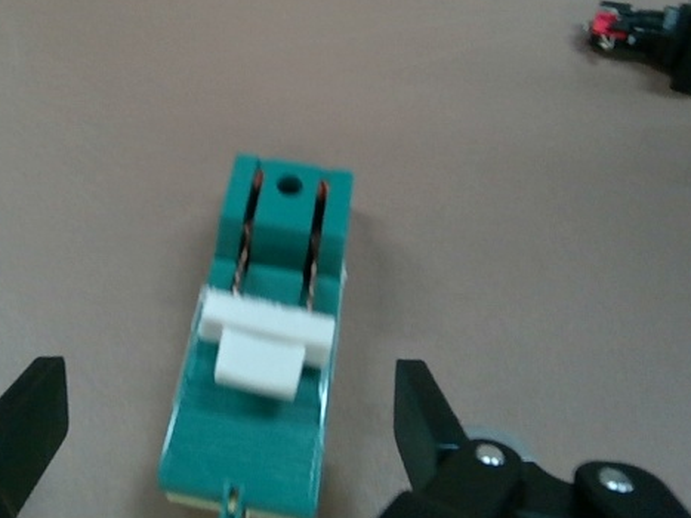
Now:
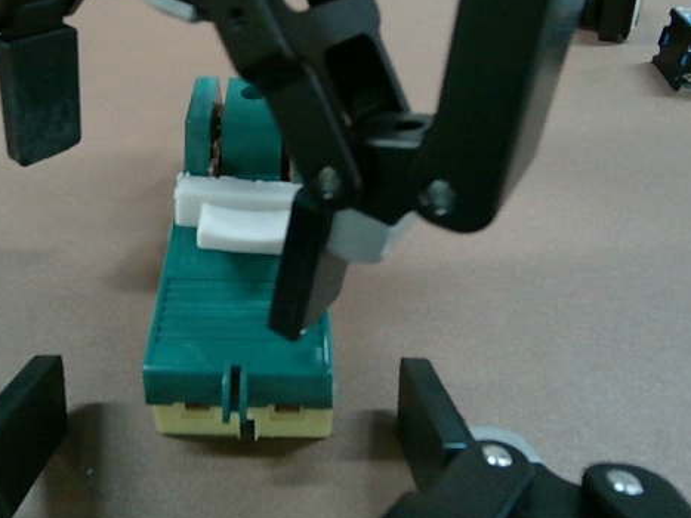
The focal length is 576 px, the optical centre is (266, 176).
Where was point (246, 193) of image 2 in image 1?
[265, 321]
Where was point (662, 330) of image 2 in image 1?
hidden
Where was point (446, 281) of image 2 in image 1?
[442, 379]
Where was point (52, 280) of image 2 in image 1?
[89, 320]
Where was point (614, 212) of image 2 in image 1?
[624, 322]
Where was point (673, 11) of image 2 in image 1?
out of view
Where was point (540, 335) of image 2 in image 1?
hidden
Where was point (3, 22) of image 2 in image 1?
moved
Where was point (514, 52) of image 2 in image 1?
moved
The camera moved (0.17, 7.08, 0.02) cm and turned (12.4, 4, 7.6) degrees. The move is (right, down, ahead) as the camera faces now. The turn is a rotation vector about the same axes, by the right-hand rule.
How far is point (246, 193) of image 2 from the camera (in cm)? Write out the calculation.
In image 1: (265, 321)
Lens distortion: small
Without the rotation = (265, 321) rotated by (-12.4, -4, -7.6) degrees = (253, 465)
Shift in y = 465 - 193 = 272 px
Pixels from centre = 465 - 176 = 289 px
Depth = (focal length * move down - pixels from centre * move ahead) / shift = (576 * 7.08 - 289 * 0.02) / 272 = (4078.08 - 5.78) / 272 = 4072.3 / 272 = 15.0 cm
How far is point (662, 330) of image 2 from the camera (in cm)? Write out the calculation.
In image 1: hidden, so can't triangulate
Estimated depth ≈ 16.9 cm
